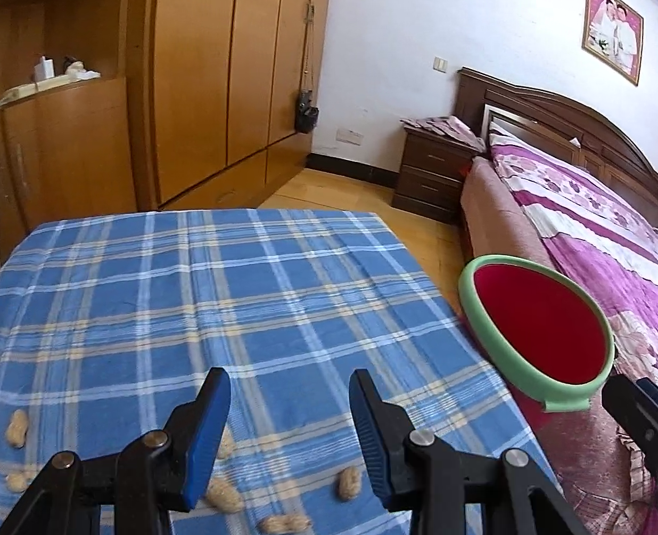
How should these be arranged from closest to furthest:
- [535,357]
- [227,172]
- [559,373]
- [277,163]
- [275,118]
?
[559,373], [535,357], [227,172], [275,118], [277,163]

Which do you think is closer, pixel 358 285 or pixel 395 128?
pixel 358 285

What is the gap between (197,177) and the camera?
102.0 centimetres

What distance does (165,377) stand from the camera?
0.23m

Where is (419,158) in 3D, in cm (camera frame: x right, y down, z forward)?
(53.7, -63.6, 179.2)

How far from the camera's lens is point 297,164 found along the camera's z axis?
6.912 ft

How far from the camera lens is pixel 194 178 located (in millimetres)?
1008

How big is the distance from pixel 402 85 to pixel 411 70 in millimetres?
129

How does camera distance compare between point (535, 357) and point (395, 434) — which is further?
point (535, 357)

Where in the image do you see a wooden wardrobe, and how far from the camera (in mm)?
[213,63], 868 mm

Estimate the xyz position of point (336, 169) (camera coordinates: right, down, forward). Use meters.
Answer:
(0.061, -0.706, 2.288)

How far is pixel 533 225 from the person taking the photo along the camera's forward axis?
38.30 inches

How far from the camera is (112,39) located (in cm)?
55.9

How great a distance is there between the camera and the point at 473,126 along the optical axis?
1855mm

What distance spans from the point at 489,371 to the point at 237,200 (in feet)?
4.24

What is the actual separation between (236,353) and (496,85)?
2.22 meters

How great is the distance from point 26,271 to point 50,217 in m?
0.46

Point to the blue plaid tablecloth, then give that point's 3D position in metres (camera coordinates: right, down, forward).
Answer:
[170,302], at (-0.155, 0.033, 0.295)

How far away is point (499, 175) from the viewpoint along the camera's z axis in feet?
4.82

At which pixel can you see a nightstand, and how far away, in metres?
(434, 175), 1.816 metres
